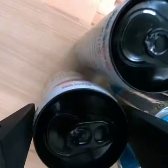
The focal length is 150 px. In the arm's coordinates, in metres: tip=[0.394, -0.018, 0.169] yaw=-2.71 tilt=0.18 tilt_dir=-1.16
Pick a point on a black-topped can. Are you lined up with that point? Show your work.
Black-topped can: at (75, 133)
Going straight down, the gripper lands at: (81, 109)
Offset right in the image ≈ -0.005 m
Offset up in the image ≈ -0.006 m
Image right, in the arm's axes = (cos(yaw), sin(yaw)) = (cos(-2.71), sin(-2.71)) = (-0.908, -0.418)
Image up, in the arm's axes = (-sin(yaw), cos(yaw)) = (0.418, -0.908)
Move = offset right * image right + offset up * image up = -0.005 * (-0.908, -0.418) + (-0.006) * (0.418, -0.908) = (0.002, 0.008) m
New position = tip + move = (0.394, -0.018) + (0.002, 0.008) = (0.396, -0.010) m
Length of the move = sqrt(0.002^2 + 0.008^2) = 0.008 m
Lined up (within 0.02 m)? 0.008 < 0.02, so yes
